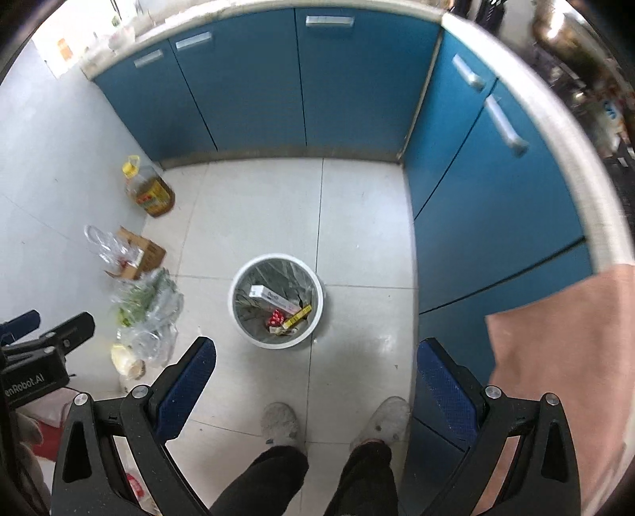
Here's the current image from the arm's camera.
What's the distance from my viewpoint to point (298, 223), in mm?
Its depth is about 959 millimetres.
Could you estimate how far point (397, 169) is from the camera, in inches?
Estimated at 40.0 inches.
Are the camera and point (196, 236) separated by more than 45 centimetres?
yes
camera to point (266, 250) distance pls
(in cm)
93.3 centimetres, roughly.
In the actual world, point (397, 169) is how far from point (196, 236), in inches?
About 37.2 inches.
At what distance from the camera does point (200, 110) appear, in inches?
I'd say 28.8 inches.
